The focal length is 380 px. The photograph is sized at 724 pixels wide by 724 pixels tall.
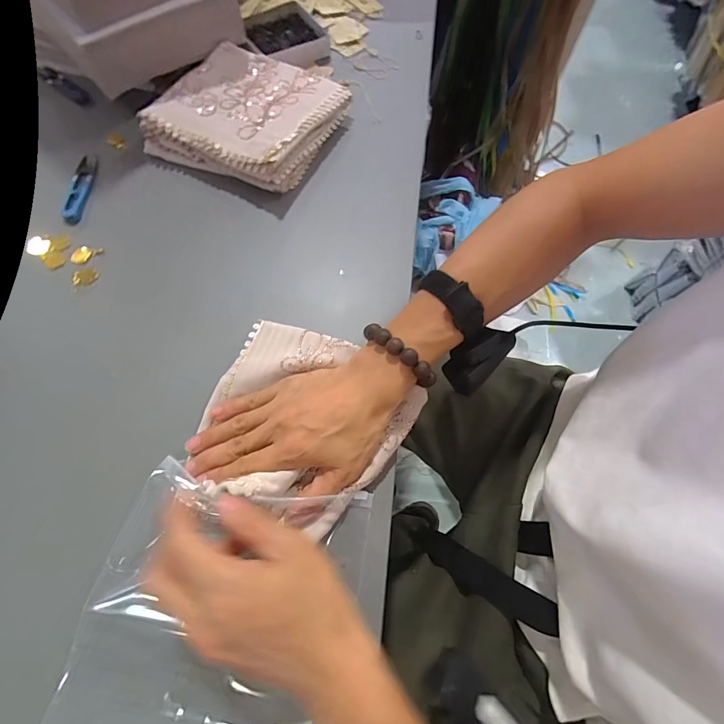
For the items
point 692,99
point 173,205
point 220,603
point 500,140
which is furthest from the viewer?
point 692,99

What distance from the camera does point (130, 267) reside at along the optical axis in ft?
1.455

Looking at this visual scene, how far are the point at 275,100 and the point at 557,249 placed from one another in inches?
14.67

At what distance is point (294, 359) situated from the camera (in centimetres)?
34.8

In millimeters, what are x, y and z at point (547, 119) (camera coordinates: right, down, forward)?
(561, -734, 1156)

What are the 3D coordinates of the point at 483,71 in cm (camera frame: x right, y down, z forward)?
(29.8, -71.5, 93.8)

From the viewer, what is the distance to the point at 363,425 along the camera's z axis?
0.310 meters

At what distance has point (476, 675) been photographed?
9.46 inches

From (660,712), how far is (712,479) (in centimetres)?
14.8

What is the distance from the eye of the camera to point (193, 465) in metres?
0.323

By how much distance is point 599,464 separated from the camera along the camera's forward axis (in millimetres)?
313

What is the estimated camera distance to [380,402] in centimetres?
31.0

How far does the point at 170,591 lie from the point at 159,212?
42.1 centimetres

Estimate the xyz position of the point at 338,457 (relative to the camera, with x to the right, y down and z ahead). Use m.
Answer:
(-0.019, 0.076, 0.305)

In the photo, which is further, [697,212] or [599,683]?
[599,683]

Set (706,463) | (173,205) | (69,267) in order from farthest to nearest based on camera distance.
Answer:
(173,205)
(69,267)
(706,463)

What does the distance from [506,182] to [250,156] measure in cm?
100.7

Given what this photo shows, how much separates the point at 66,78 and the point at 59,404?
46.5 centimetres

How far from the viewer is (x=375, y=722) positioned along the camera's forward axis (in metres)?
0.203

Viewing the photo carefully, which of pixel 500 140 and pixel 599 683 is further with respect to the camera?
pixel 500 140

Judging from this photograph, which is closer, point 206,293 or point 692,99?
point 206,293

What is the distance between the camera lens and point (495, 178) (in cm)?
116.6

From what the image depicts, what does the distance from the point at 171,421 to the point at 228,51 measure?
1.573ft
